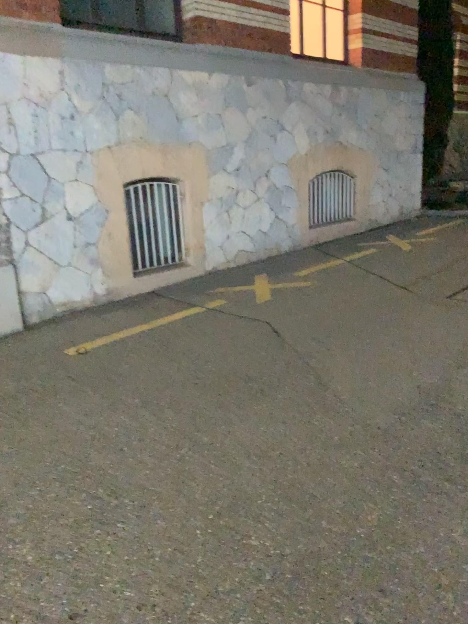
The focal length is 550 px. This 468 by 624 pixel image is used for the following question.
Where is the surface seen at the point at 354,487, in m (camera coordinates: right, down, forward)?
(0.56, 0.81, 2.53)

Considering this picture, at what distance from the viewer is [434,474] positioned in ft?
8.48

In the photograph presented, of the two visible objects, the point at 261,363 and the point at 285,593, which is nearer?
the point at 285,593

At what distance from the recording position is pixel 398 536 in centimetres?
220

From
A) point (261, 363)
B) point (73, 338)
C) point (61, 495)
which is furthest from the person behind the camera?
point (73, 338)

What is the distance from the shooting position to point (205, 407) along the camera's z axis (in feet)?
11.1

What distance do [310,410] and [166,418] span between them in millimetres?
866

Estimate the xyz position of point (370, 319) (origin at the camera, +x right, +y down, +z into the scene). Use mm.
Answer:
(1169, 69, 4695)

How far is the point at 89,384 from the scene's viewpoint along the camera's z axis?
385 cm

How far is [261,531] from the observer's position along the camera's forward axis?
89.7 inches

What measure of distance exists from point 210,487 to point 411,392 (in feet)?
4.95

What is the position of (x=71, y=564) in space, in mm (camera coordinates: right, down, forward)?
(-640, 994, 2161)

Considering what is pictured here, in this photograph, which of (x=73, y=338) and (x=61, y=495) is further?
(x=73, y=338)

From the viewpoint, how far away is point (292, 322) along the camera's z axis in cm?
480

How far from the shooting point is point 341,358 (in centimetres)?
400

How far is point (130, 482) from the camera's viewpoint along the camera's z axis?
268cm

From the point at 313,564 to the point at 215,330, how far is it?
2.83 meters

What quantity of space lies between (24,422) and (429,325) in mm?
3149

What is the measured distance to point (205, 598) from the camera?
1980mm

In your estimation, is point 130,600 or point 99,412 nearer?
point 130,600

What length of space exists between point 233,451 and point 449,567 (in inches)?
46.8

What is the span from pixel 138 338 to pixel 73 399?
1.19 m

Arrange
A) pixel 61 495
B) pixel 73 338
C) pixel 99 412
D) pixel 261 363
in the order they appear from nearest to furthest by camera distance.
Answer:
pixel 61 495, pixel 99 412, pixel 261 363, pixel 73 338
